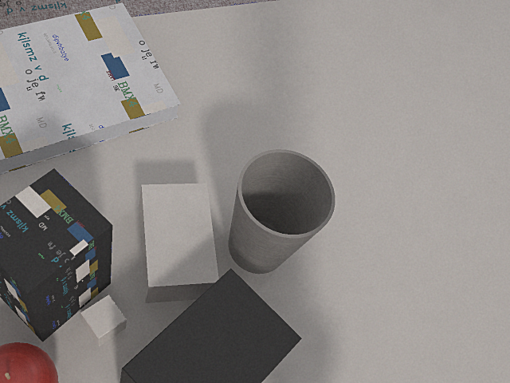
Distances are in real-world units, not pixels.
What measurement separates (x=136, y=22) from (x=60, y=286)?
1.229 ft

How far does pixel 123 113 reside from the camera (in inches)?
23.96

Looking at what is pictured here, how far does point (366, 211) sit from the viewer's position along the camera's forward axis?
25.51 inches

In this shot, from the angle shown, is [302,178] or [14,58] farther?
[14,58]

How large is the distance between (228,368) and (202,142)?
0.900 feet

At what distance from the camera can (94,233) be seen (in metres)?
0.433

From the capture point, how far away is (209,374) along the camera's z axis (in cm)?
43.9

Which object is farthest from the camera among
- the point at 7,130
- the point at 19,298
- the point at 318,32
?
the point at 318,32

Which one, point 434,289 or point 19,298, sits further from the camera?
point 434,289

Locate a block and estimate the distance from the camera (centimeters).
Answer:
[176, 242], 53.4 centimeters

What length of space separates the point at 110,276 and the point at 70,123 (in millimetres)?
164

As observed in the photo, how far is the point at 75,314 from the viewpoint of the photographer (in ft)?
1.729

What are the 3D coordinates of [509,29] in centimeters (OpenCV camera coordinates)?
(36.4, -23.2, 85.2)

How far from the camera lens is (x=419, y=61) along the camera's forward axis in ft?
2.558

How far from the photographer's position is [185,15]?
2.385 feet

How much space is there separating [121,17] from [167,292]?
32.7 cm

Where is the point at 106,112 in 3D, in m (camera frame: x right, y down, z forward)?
(-0.151, -0.080, 0.605)

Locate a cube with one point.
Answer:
(103, 320)

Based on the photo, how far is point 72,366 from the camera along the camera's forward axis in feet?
1.659
